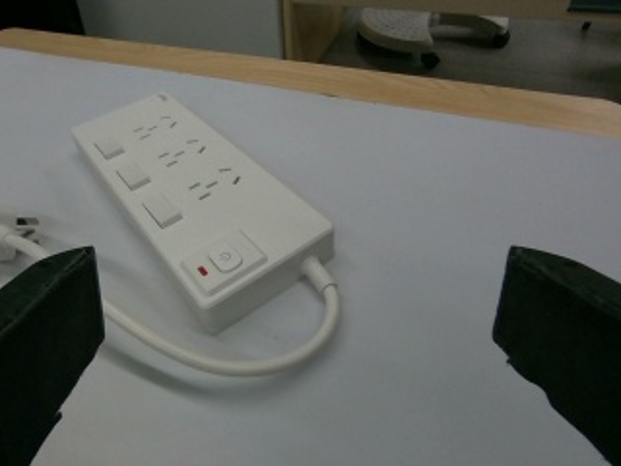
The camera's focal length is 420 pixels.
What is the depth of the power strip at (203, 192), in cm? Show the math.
Real size ≈ 8.5 cm
Endpoints: (144, 234), (251, 159)
Size in pixels = sqrt((251 - 144)^2 + (234 - 159)^2) = 131 px
Distance = focal length * real size / size in pixels = 420 * 8.5 / 131 = 27.3 cm
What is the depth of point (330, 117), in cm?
34.6
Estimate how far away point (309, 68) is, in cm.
45.5
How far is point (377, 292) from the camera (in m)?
0.227
